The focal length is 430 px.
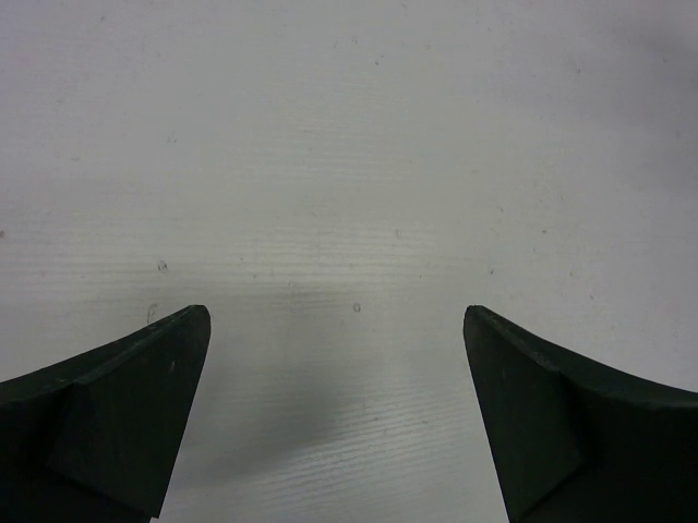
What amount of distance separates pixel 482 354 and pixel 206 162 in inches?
5.87

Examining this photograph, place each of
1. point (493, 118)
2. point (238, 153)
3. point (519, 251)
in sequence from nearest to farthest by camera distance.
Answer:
point (238, 153)
point (519, 251)
point (493, 118)

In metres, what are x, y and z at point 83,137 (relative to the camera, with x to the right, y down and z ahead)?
(-0.120, -0.056, 0.185)

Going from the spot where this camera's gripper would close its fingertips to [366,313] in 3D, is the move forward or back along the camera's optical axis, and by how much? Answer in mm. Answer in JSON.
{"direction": "forward", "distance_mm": 53}

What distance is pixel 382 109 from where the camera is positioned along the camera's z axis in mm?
236

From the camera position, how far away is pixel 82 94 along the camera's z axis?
0.623 ft

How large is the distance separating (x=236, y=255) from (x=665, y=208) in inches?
10.69

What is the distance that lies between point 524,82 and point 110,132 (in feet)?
0.797

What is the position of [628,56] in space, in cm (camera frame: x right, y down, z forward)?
(20.4, -15.7, 31.5)

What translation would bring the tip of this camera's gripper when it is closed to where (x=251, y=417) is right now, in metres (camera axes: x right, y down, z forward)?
(-0.035, 0.039, 0.026)

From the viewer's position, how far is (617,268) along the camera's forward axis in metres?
0.249

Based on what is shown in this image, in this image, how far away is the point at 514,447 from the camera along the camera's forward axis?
106mm

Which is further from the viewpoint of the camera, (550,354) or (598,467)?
(550,354)

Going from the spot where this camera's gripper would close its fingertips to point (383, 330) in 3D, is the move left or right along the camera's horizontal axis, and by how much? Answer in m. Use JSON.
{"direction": "right", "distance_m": 0.021}

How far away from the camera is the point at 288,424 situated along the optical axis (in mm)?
177

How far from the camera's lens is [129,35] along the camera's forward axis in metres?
0.205

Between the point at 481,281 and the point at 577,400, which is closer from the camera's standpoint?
the point at 577,400

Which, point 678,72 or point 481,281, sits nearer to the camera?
point 481,281

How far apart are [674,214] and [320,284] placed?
0.794ft

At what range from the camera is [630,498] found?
6.5 centimetres

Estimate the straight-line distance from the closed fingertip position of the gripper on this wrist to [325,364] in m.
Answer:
0.045

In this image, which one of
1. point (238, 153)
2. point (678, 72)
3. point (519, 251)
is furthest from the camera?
point (678, 72)

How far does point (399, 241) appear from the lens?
0.712ft

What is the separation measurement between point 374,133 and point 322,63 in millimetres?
49

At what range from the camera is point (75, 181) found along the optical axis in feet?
0.586

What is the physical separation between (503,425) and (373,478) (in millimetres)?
89

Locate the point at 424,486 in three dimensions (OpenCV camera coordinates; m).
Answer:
(0.030, 0.098, 0.186)
